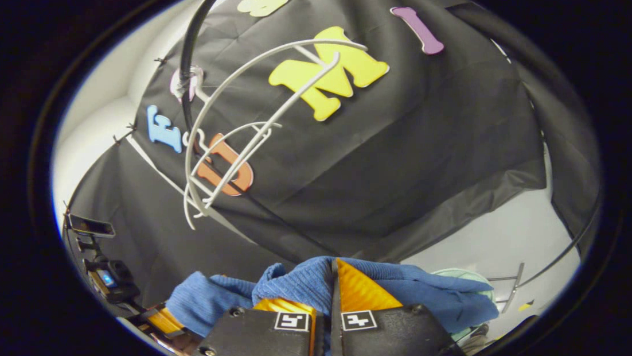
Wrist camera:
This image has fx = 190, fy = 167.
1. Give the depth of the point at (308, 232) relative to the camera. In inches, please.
approx. 39.0 in
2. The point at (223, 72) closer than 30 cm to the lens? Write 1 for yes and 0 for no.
0
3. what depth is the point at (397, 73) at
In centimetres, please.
approx. 49.7 cm
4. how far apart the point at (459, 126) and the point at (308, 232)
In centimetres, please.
approx. 99.1 cm
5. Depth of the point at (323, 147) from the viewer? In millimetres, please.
approx. 704 mm
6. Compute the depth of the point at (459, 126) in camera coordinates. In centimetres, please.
approx. 59.2 cm
